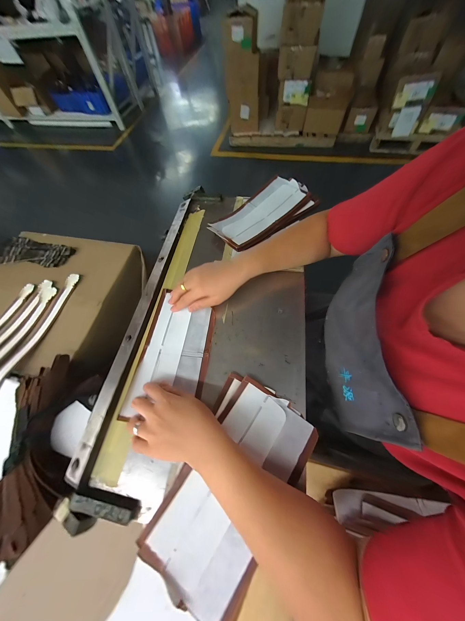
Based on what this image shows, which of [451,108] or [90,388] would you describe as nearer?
[90,388]

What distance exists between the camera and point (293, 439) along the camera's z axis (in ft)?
0.882

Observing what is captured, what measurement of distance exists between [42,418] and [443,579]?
0.573m

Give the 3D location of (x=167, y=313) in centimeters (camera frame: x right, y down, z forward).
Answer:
(-12.0, 0.5, 36.5)

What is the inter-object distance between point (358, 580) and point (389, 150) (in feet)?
9.151

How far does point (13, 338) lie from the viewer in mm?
519

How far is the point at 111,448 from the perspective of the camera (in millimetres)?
277

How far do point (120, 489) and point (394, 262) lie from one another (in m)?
0.437

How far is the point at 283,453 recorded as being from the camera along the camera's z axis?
26.2cm

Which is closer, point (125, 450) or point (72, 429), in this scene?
point (125, 450)

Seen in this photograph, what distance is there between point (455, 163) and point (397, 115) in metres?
2.435

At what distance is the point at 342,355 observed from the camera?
0.255m

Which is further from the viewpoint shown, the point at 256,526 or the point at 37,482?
the point at 37,482

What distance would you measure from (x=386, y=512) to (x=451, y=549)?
0.222 meters

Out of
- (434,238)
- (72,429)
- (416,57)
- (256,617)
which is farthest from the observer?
(416,57)

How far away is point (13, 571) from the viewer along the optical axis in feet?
1.031

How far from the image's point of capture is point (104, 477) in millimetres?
263

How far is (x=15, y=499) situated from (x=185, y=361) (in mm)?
374

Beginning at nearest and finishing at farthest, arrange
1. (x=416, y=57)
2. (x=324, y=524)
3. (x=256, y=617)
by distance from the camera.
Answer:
(x=324, y=524)
(x=256, y=617)
(x=416, y=57)

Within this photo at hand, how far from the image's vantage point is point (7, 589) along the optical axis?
1.001 ft

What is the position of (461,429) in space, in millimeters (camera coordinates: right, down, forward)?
(171, 89, 147)

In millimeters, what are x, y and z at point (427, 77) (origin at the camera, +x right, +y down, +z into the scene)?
(1392, -1662, 1401)

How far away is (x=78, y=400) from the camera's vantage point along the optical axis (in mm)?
424
